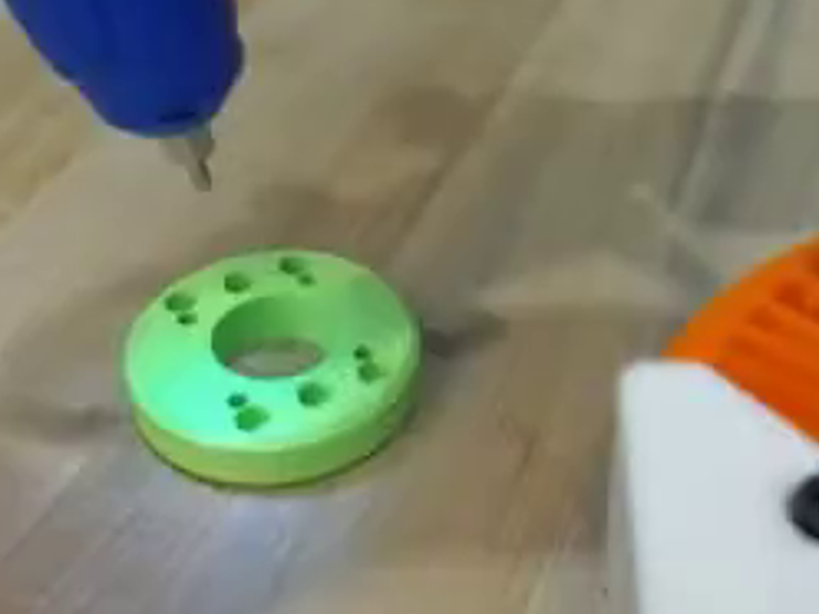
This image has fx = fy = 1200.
Does the green disc measure less than 2 inches from side to side? True or false?
False

Give the depth of the green disc relative to the camera. [inches]
About 15.3 inches.

